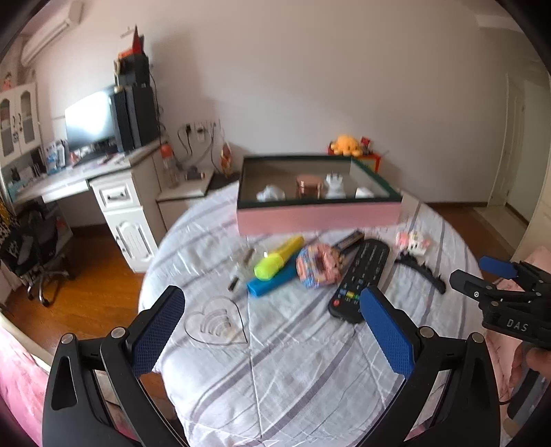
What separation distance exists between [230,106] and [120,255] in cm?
130.8

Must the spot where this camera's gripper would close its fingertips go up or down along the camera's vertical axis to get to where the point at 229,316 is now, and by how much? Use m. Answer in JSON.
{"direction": "down", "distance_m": 0.060}

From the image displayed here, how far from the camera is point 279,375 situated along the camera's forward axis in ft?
0.497

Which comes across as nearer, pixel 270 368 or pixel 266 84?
pixel 270 368

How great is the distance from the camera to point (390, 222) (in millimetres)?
331

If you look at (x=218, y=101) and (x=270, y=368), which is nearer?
(x=270, y=368)

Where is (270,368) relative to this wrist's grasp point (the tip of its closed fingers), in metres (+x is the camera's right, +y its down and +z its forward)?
(0.000, 0.091, 0.028)

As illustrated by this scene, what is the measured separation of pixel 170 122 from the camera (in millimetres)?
1158

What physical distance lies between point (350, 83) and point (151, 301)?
1.538m

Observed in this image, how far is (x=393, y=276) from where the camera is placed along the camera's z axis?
241 mm

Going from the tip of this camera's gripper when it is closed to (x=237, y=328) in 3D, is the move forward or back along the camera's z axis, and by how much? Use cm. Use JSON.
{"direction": "forward", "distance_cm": 6.4}

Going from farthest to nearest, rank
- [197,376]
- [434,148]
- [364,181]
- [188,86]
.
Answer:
[434,148] → [188,86] → [364,181] → [197,376]

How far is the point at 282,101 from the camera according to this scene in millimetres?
1172

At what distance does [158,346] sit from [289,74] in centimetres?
142.2

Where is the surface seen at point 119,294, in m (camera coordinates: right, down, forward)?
(-0.931, 0.423, 1.015)

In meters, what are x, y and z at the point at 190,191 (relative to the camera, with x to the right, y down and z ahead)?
(-0.445, -0.196, 1.108)

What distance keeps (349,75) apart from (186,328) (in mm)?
1548

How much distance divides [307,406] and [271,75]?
143.3cm

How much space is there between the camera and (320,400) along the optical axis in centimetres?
12.9

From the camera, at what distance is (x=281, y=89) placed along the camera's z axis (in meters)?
1.127

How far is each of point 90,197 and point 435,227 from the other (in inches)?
86.21

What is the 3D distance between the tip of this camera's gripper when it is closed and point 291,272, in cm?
12.1

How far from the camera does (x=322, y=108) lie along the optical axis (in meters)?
1.212

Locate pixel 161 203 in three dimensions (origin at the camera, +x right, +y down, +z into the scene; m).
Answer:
(-0.614, -0.131, 1.078)

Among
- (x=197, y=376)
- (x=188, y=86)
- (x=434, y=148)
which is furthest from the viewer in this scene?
(x=434, y=148)

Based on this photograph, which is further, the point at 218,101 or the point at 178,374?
the point at 218,101

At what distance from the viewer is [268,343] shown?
7.09 inches
